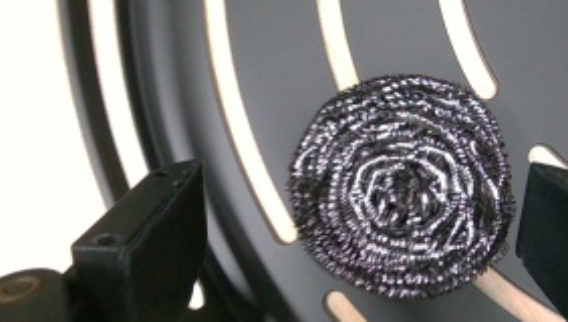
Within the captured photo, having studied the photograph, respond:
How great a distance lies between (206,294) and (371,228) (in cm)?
6.4

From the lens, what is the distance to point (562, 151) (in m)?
0.129

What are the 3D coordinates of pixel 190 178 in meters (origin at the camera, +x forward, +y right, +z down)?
(0.093, -0.019, 0.004)

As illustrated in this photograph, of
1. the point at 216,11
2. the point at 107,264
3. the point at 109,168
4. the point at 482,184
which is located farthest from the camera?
the point at 216,11

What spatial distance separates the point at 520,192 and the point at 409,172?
0.054 m

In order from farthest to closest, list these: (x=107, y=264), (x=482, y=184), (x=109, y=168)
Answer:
(x=109, y=168), (x=482, y=184), (x=107, y=264)

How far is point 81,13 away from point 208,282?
9.0cm

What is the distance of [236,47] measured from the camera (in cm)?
15.3

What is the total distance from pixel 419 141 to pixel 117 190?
3.16 inches

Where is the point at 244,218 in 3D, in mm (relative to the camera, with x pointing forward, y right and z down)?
(150, -13, 19)

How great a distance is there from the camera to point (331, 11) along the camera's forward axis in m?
0.146

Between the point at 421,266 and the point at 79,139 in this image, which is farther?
the point at 79,139

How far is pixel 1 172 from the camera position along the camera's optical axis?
6.78 inches

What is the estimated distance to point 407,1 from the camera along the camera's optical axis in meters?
0.141

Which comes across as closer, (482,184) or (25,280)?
(25,280)

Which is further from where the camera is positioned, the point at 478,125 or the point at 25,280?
the point at 478,125

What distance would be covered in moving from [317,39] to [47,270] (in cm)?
10.8

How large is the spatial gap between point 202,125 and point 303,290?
66 millimetres

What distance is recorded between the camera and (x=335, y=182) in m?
0.108

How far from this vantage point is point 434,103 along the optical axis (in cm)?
10.3

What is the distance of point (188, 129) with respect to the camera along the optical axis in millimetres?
154

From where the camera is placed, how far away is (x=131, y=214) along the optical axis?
0.077 m

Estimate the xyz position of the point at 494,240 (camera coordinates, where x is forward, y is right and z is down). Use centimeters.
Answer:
(9.9, 5.0, 1.9)
